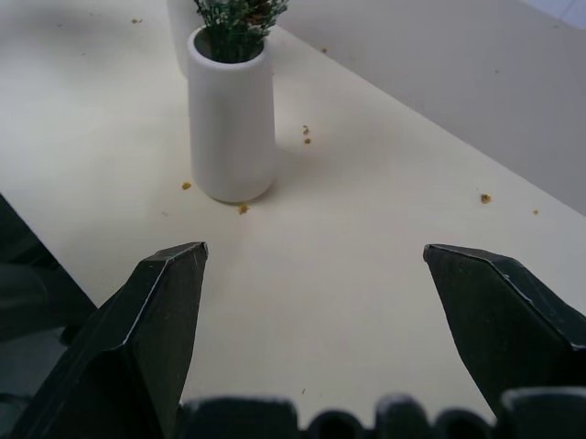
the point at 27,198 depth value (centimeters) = 32.0
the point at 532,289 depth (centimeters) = 6.7
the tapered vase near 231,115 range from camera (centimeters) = 26.2
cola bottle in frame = no
